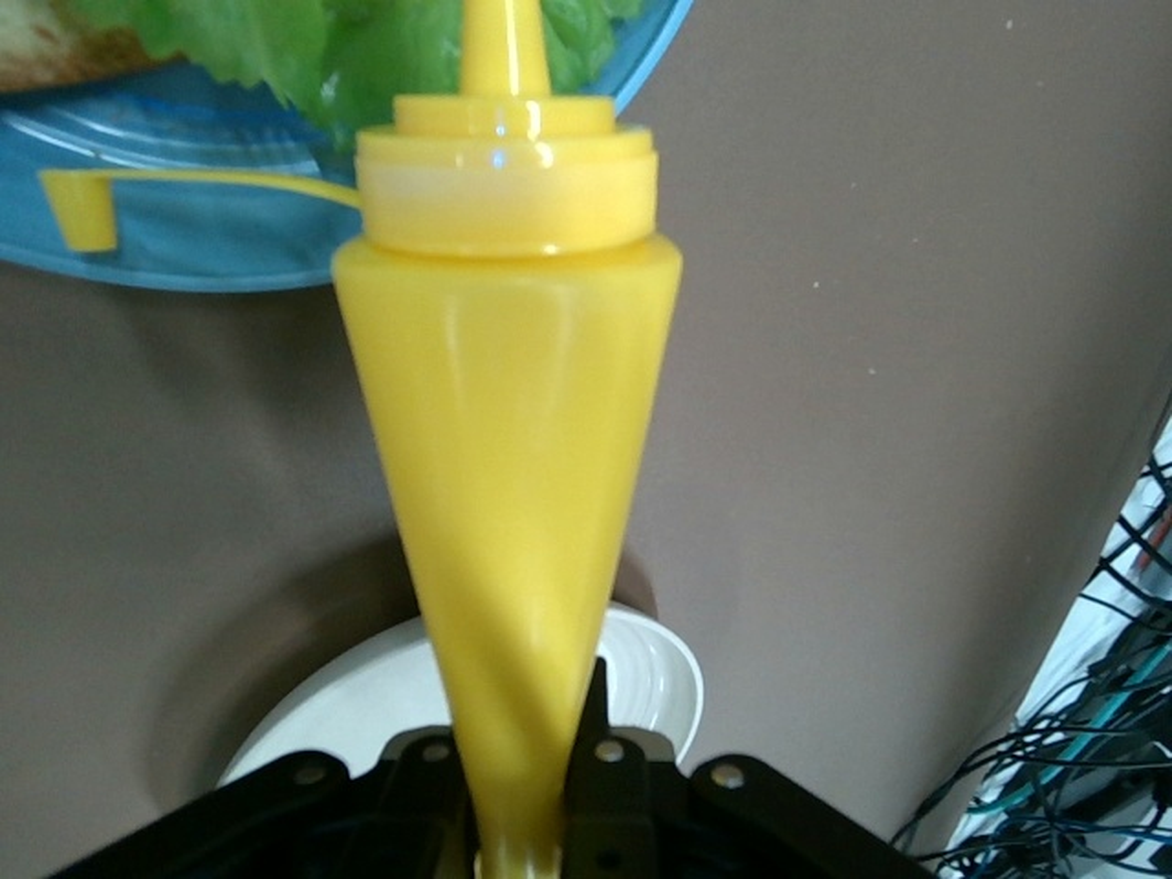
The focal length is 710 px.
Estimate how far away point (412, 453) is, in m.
0.084
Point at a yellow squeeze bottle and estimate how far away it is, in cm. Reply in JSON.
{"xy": [510, 275], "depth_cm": 7.4}
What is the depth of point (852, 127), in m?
0.214
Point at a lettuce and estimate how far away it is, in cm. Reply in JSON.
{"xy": [336, 59], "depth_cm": 12.6}
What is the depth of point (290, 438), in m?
0.192
